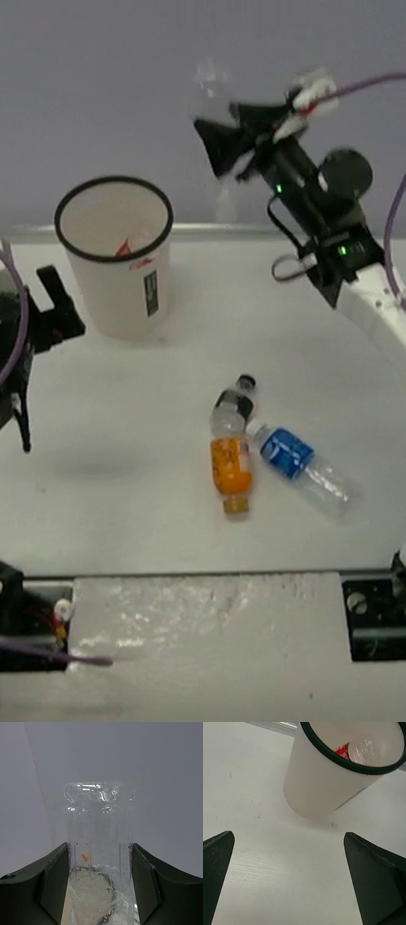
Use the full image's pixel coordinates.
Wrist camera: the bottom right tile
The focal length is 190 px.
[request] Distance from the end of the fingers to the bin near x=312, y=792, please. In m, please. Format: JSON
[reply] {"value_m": 0.214}
